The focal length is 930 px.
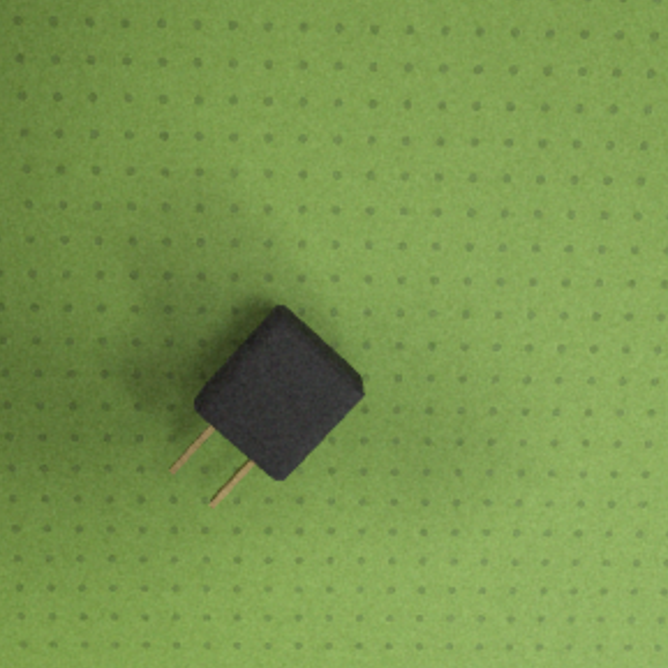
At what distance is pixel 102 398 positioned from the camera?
23.3 centimetres

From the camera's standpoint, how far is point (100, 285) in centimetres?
23.0

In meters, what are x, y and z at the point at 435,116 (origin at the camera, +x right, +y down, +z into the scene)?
(0.024, -0.051, 0.226)

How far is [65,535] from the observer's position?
0.238 meters

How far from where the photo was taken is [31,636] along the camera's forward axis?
24.1cm

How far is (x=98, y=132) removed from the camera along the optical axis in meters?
0.225

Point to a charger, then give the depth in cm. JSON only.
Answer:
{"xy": [276, 398], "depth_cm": 21.0}

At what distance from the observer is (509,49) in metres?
0.225

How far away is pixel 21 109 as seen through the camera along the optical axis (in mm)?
224

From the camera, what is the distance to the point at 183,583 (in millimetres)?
240
